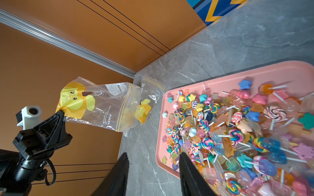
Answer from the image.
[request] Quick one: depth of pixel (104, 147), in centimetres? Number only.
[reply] 70.8
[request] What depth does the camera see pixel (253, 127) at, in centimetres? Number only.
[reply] 20.6
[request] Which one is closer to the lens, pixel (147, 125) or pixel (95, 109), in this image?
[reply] pixel (95, 109)
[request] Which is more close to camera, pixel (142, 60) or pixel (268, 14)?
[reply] pixel (268, 14)
